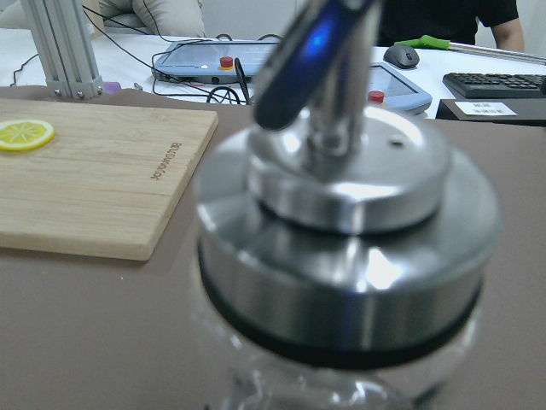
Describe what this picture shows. A glass container with a shiny metal top stands close to the camera on a brown surface, with a light board and electronic equipment behind it.
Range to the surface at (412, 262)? 13.4 cm.
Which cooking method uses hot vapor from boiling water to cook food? Steaming
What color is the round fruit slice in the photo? Yellow
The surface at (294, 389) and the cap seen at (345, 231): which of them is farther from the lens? The surface at (294, 389).
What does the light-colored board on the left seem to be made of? It seems to be made of wood.
